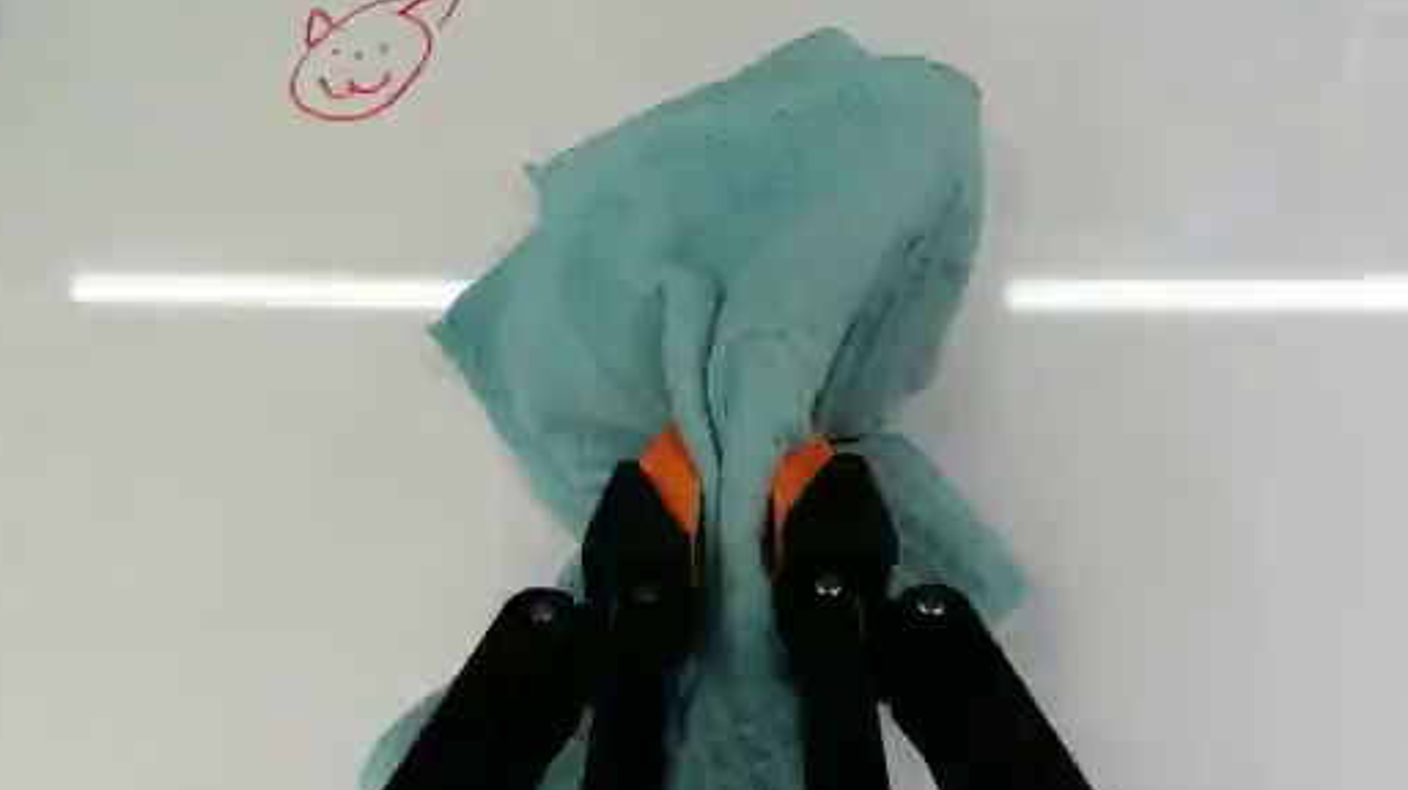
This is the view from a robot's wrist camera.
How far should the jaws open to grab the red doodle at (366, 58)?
roughly 6.4cm

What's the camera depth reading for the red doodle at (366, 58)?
roughly 28.0cm

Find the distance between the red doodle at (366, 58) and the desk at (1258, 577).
roughly 37.4cm

